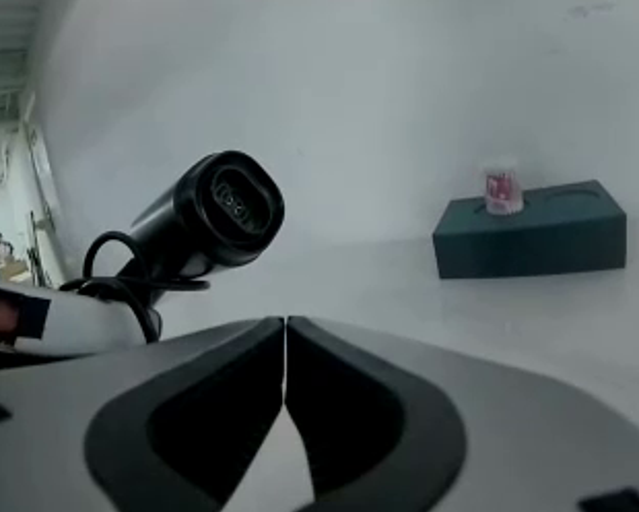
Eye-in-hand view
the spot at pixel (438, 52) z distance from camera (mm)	408
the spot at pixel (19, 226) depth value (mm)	2782
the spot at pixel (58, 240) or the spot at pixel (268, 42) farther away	spot at pixel (58, 240)
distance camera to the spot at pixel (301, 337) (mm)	105
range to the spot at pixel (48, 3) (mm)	924
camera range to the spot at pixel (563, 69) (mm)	338
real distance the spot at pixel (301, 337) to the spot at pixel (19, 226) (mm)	4428
